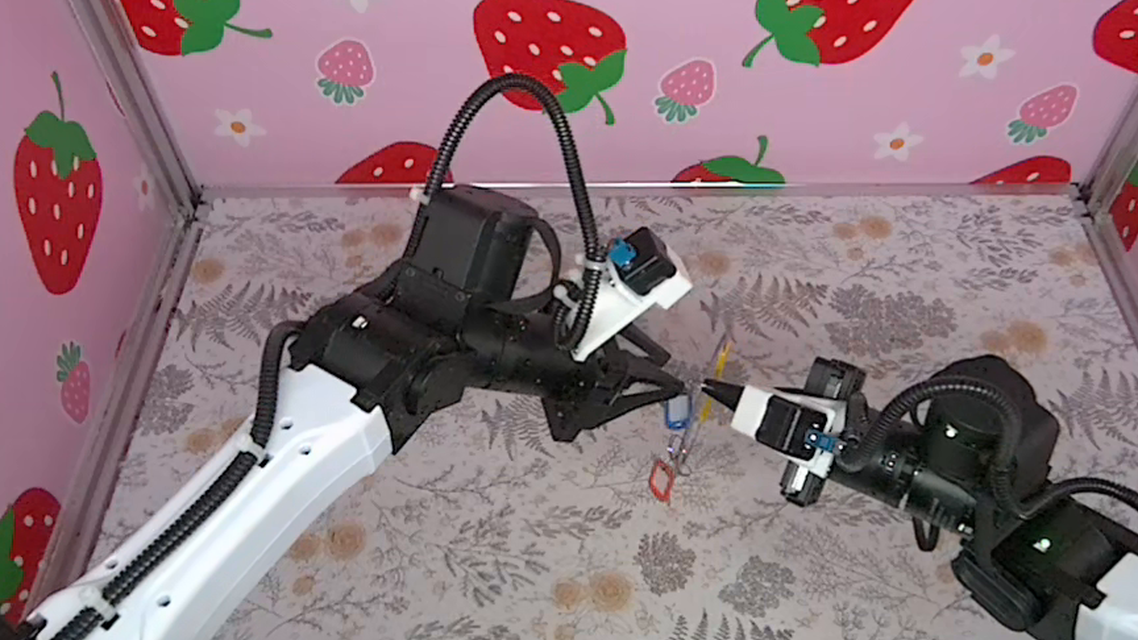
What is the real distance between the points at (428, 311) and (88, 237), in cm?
67.0
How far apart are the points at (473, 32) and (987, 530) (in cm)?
77.7
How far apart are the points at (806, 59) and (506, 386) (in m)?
0.677
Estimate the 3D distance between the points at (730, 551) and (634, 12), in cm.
59.1
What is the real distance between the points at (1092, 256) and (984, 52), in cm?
29.3
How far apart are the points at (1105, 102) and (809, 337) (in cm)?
47.8
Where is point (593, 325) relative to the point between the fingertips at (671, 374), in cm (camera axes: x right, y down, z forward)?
-5.8, -4.1, -11.0
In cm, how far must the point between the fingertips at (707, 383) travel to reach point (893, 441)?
14.0
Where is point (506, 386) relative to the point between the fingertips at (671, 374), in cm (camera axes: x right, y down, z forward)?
-11.5, 0.0, -8.4
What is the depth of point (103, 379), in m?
1.101
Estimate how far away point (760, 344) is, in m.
1.096
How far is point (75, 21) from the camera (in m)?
1.032
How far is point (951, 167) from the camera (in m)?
1.266
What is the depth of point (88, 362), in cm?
105.8
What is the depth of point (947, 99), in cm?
118.1
